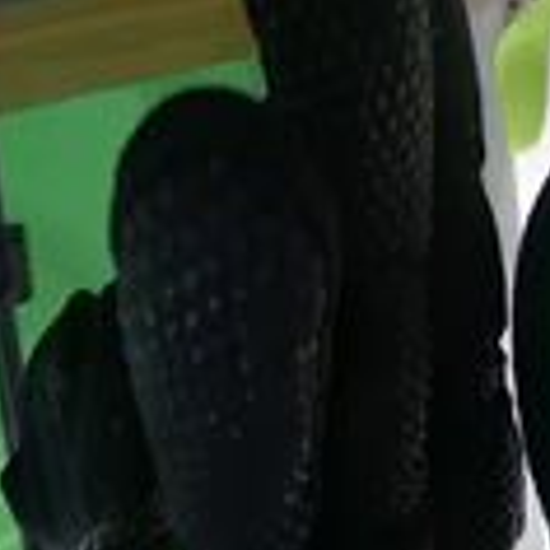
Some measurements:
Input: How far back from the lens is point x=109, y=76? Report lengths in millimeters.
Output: 359
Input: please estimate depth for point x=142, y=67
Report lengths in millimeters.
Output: 362
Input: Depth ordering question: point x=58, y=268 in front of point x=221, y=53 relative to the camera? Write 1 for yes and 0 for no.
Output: 0
